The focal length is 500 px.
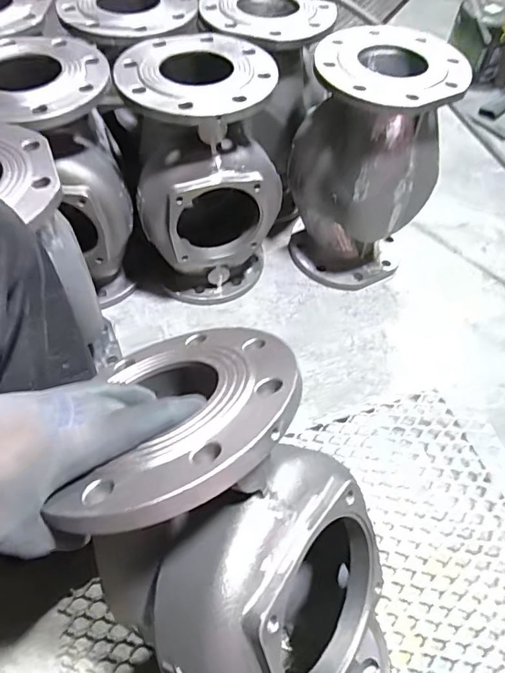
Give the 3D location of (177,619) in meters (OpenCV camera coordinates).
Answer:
(-0.052, 0.194, 0.341)

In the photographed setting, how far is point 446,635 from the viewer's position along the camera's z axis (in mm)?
606

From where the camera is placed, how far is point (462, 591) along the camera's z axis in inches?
24.80

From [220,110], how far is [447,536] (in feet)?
2.043

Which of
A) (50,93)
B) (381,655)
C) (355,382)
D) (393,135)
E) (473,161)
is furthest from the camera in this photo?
(473,161)

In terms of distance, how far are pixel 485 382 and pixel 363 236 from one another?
31.4cm

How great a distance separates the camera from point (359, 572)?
0.444m

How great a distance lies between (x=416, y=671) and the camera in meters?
0.585

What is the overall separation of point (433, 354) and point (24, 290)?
2.227ft

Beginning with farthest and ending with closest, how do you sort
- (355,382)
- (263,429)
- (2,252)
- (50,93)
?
(355,382) > (50,93) > (2,252) > (263,429)

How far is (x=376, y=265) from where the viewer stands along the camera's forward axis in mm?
928

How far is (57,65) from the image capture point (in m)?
0.653

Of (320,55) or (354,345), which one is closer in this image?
(320,55)

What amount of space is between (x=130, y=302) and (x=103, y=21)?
43.3cm

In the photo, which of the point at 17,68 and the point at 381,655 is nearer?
the point at 381,655

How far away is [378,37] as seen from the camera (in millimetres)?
724

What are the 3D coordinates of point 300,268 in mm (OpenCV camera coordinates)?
(91, -129, 941)

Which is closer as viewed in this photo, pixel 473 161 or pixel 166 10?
pixel 166 10

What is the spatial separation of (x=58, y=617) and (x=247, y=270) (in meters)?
0.599

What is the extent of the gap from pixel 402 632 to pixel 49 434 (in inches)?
20.65

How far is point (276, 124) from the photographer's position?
81.1 cm

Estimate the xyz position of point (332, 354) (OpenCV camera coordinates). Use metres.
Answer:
(0.135, 0.031, 0.841)

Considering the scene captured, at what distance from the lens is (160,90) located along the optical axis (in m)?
0.625
